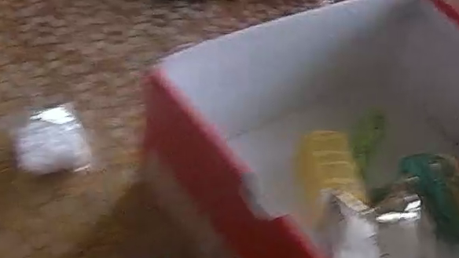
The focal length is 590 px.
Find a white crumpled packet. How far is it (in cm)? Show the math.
Location: (51, 139)
Opposite edges: (14, 150), (87, 133)
Size in the image = √((87 − 14)² + (150 − 133)²) = 75 px
Real size ≈ 5.4 cm
Distance from the camera = focal length × real size / size in the image = 590 × 5.4 / 75 = 42.5 cm
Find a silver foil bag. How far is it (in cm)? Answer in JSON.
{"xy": [385, 241], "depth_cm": 36.0}
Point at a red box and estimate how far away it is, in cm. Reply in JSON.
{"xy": [236, 225], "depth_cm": 32.3}
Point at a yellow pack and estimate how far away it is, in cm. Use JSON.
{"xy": [330, 162], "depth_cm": 41.8}
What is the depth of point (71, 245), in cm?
37.8
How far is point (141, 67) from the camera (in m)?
0.50
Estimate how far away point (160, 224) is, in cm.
40.0
